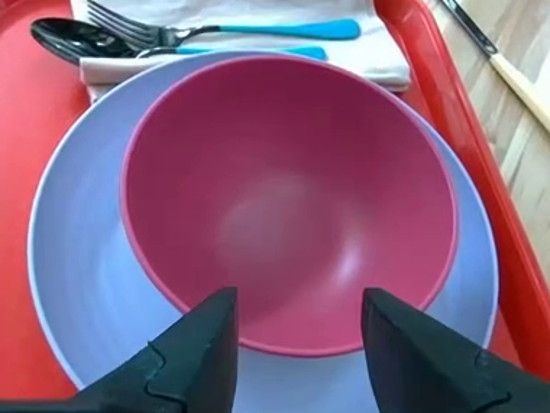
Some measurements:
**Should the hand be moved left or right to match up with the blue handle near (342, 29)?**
right

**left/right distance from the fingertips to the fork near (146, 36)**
3.7 in to the left

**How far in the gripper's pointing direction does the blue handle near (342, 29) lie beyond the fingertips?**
12.1 in

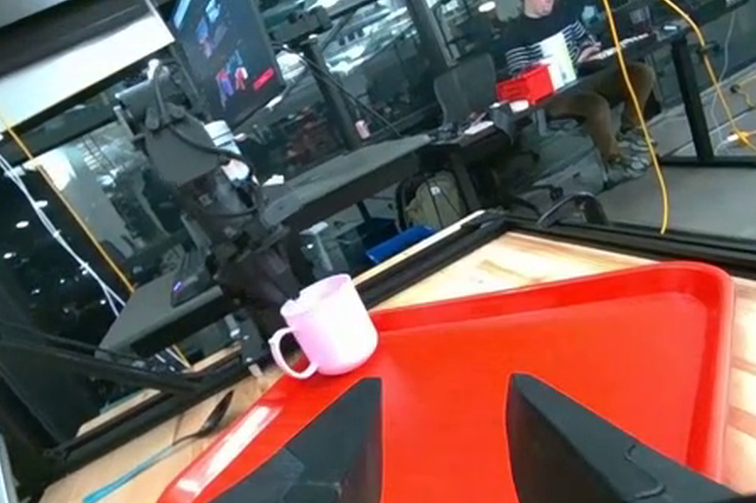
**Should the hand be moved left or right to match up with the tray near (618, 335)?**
right

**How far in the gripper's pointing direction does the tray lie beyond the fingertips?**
12.4 in

